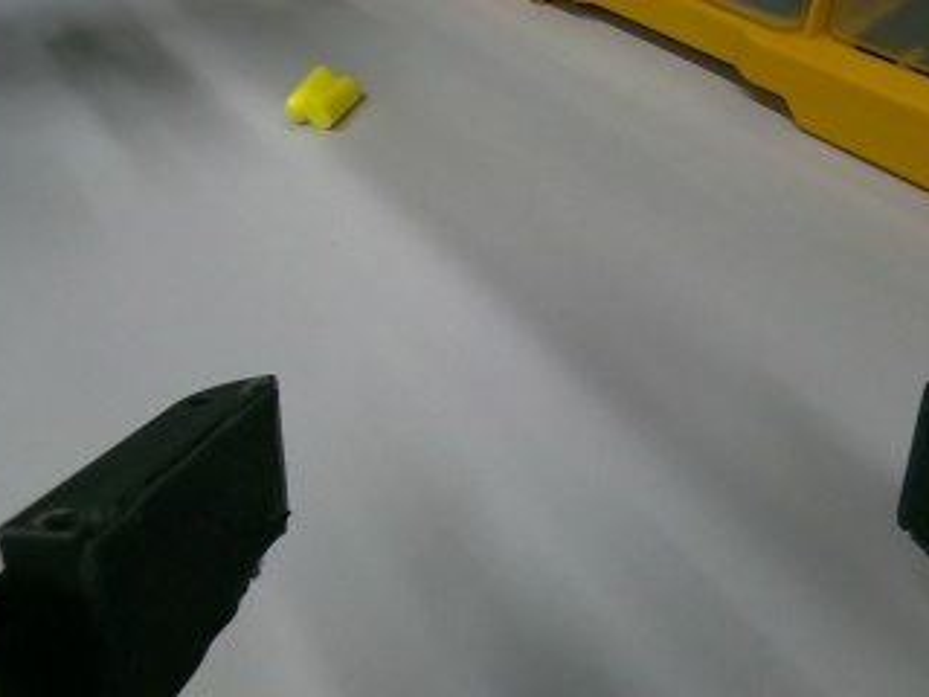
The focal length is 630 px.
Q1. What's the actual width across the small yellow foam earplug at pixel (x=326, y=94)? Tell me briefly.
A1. roughly 0.025 metres

